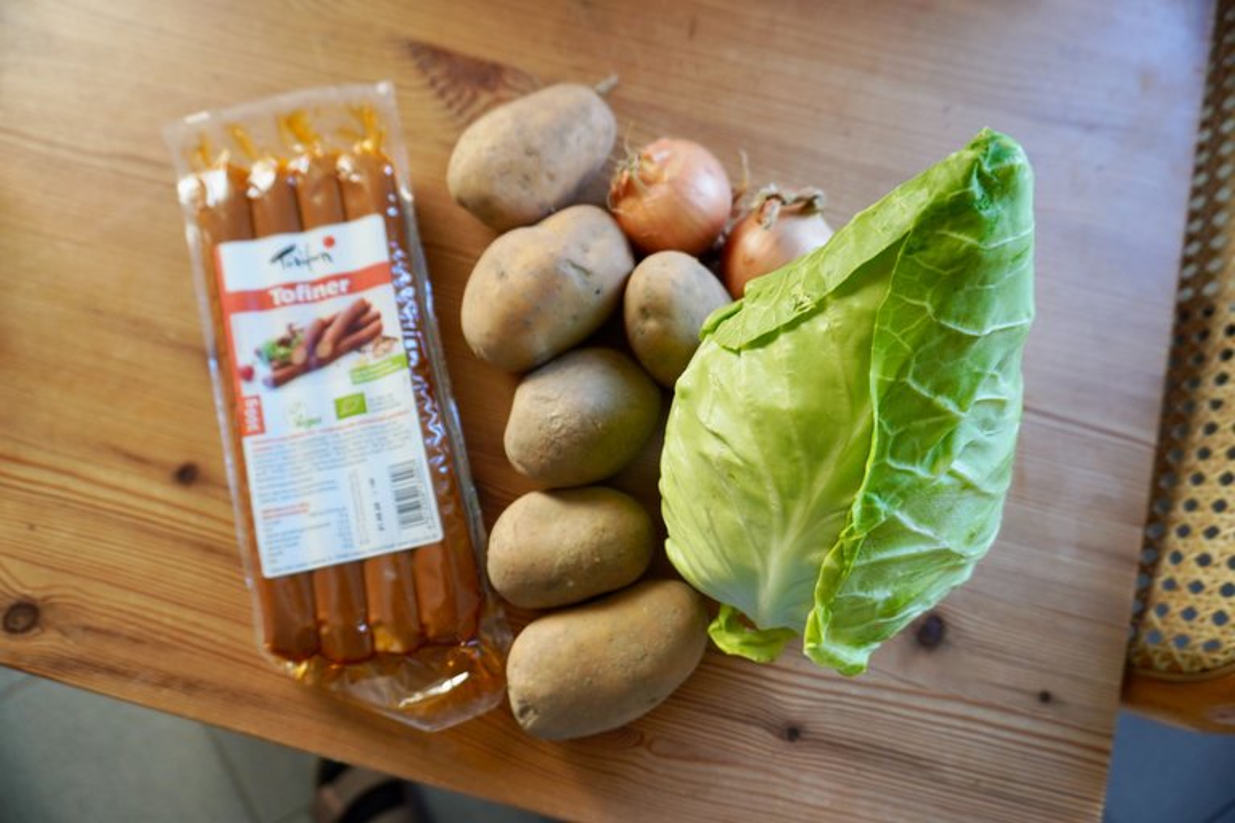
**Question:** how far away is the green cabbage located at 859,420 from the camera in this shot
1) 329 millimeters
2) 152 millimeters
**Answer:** 1

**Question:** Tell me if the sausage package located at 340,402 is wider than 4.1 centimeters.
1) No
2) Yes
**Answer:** 2

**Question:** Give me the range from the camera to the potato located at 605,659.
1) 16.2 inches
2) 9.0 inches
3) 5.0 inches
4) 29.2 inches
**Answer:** 1

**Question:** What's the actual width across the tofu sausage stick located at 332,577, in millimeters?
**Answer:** 18 millimeters

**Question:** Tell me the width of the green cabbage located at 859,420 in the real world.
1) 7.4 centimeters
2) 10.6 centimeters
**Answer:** 2

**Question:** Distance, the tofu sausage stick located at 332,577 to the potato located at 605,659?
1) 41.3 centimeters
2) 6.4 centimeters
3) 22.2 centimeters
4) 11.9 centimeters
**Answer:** 4

